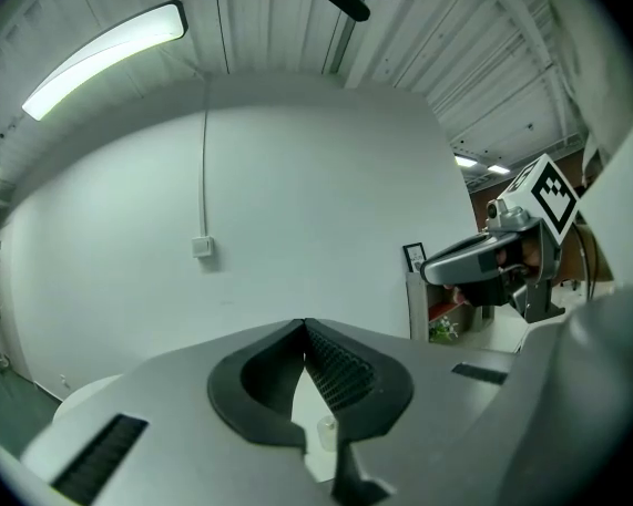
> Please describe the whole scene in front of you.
My dark gripper fingers are at the bottom of the view, facing a large plain white wall under a white ribbed ceiling with lights. On the right, a hand is holding another gripper device that has a white cube with a black-and-white marker on it. Behind that are a framed picture and a shelf unit with a green plant.
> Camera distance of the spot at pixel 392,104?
~102.8 centimetres
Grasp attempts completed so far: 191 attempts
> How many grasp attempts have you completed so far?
I have completed 191 grasp attempts so far.
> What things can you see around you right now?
I can see my gripper's dark fingers, another hand-held gripper with a marker cube, a white wall with a box and conduit, ceiling lights, a picture frame and a shelf with a plant.
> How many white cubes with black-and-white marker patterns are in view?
Just one.
